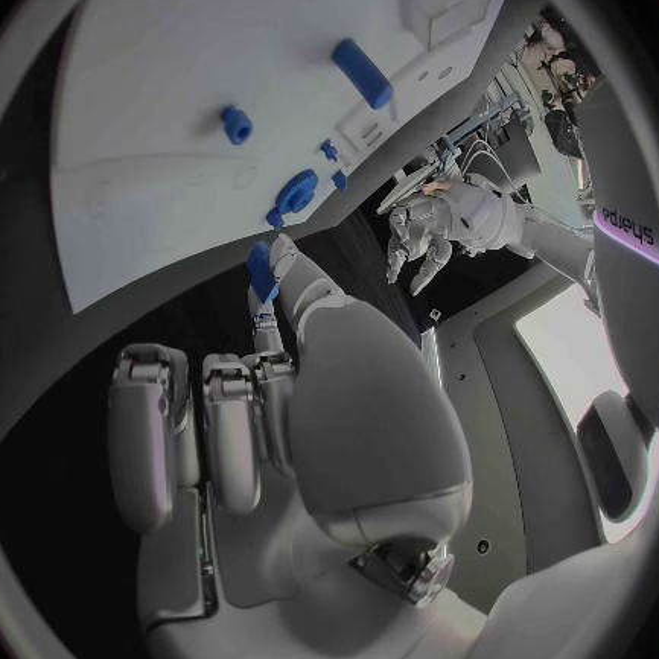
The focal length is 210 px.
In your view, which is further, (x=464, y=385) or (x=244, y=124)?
(x=464, y=385)

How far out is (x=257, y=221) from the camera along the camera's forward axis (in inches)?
9.60

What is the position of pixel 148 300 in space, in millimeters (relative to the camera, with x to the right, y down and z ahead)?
(-200, -27, 171)

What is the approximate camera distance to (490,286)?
268.2 cm

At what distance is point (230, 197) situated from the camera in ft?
0.508

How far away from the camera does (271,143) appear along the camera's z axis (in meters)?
0.126

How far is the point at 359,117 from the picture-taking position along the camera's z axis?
0.553ft

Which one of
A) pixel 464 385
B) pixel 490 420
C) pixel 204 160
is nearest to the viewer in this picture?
pixel 204 160

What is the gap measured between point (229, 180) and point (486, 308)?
342.2 cm

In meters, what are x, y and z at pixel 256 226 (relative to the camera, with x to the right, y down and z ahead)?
(-0.097, -0.113, 0.253)

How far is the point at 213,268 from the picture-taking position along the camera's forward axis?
0.863 feet

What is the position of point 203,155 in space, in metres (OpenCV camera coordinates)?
(-0.076, -0.088, 0.095)

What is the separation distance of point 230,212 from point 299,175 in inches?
3.47

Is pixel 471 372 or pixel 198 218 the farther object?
pixel 471 372

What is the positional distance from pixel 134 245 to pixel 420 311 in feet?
11.336

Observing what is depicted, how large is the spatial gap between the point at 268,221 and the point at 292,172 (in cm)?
6.8

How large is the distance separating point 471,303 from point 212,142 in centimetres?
366.2

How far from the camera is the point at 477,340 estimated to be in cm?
228.2

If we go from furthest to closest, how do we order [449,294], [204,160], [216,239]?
[449,294]
[216,239]
[204,160]

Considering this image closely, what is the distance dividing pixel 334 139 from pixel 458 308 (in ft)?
11.396

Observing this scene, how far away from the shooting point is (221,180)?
128 mm

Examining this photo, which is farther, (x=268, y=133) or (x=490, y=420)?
(x=490, y=420)

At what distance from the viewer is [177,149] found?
0.219 ft
